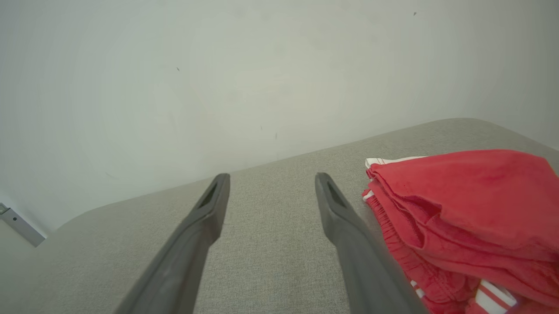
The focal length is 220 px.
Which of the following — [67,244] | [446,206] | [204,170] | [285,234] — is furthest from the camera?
[204,170]

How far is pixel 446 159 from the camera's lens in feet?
0.69

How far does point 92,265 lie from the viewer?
0.33 meters

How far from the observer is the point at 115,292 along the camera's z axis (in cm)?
26.7

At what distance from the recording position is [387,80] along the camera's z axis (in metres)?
0.52

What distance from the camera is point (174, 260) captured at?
6.3 cm

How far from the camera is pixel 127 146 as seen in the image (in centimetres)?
62.9

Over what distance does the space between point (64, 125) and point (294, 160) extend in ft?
2.26

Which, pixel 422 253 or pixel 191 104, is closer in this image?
pixel 422 253

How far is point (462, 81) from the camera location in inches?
20.04

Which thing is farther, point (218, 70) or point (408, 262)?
point (218, 70)

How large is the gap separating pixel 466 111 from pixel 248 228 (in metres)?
0.62

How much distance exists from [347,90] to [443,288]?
0.47 m

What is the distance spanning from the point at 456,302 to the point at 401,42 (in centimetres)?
51.6

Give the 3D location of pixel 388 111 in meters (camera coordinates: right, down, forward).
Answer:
(0.287, -0.116, 0.554)

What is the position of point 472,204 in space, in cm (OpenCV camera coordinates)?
(15.2, 3.8, 16.2)

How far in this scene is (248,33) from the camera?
1.587ft

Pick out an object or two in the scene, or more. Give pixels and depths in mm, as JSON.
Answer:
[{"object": "garment", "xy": [463, 213], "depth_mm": 149}]
